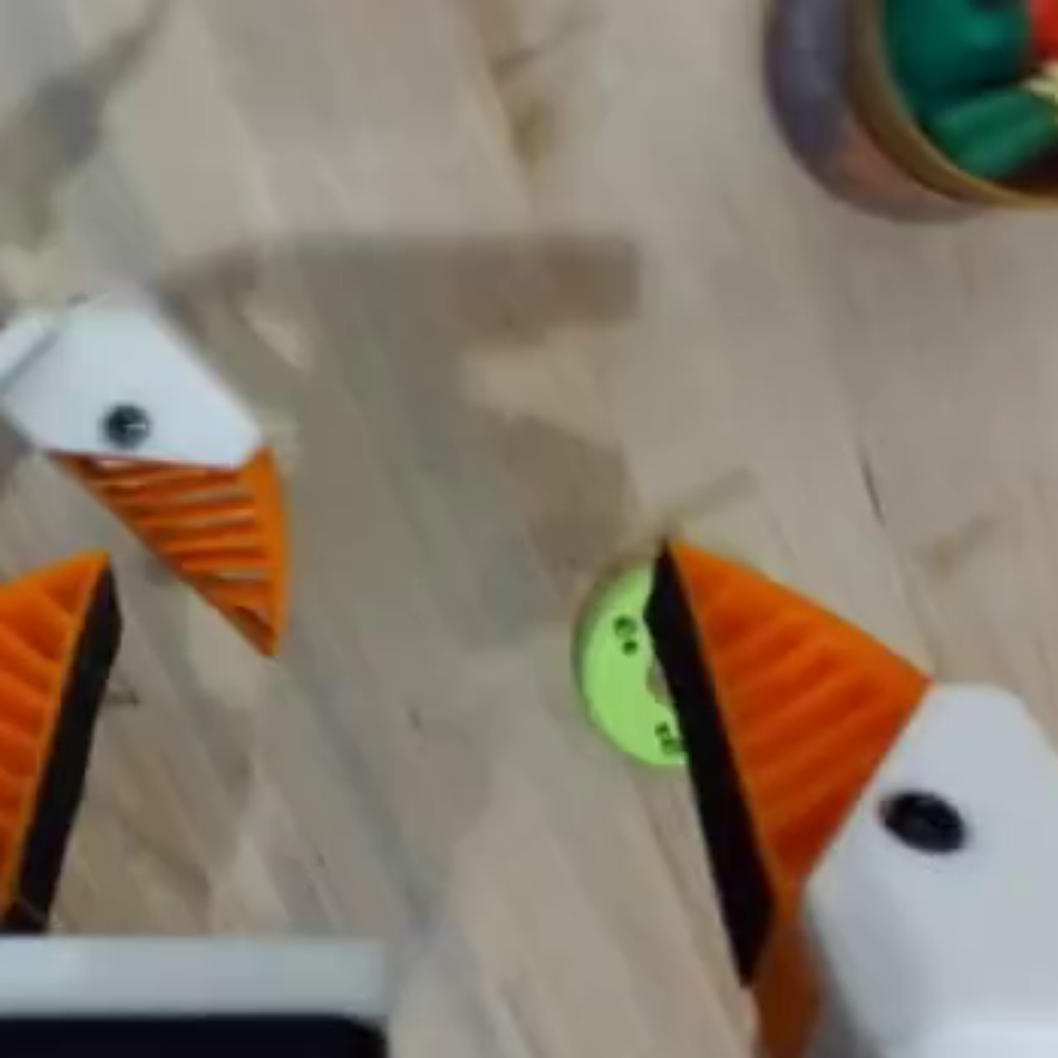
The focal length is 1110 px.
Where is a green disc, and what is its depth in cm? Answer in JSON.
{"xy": [632, 713], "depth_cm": 45.2}
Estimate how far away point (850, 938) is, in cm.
11.0
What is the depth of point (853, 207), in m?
0.429
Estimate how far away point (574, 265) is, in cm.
42.8
